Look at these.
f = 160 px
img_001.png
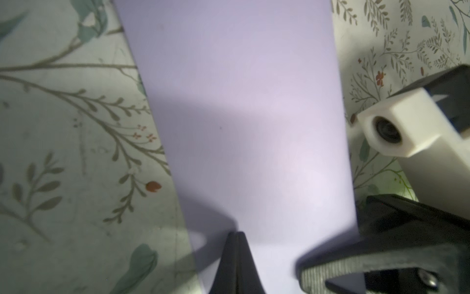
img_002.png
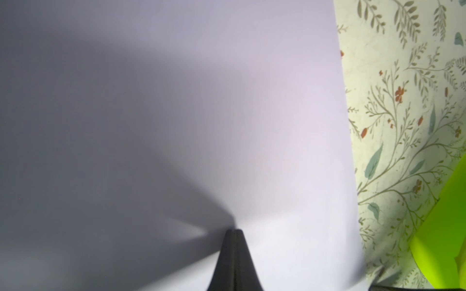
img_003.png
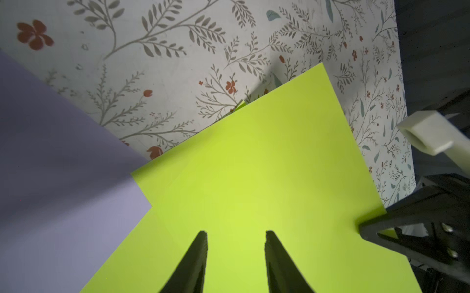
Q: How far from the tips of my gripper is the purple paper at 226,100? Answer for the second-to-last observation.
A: 2.9 inches
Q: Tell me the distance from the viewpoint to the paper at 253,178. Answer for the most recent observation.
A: 6.1 inches
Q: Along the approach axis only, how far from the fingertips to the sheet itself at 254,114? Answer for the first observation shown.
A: 0.8 inches
